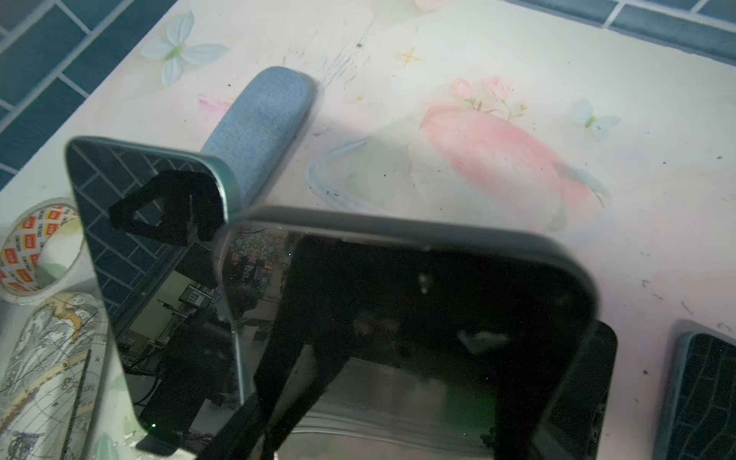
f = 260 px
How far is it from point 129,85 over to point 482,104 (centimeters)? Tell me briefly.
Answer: The actual distance between point 129,85 and point 482,104 is close to 41.6 cm.
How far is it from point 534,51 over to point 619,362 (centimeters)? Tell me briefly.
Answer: The actual distance between point 534,51 and point 619,362 is close to 29.2 cm.
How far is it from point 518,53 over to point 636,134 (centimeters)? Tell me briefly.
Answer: The actual distance between point 518,53 and point 636,134 is close to 13.8 cm.
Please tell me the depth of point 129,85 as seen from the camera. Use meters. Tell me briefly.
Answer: The camera is separated from point 129,85 by 0.316 m.
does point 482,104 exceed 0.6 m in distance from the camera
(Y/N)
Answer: N.
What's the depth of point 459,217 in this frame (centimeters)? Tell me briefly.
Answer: Point 459,217 sits 23.4 cm from the camera.
